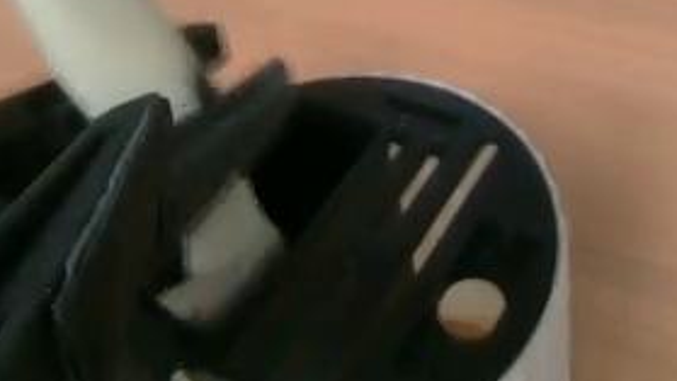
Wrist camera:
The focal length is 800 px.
The distance from the camera to the point at <396, 209> is 0.279 m.
The distance from the camera to the point at <663, 256> is 0.478 m.
The distance from the camera to the point at <661, 8> is 0.615 m.
The distance from the camera to the point at <251, 275> is 0.279 m.
The distance from the camera to the point at <651, 23> is 0.611 m.
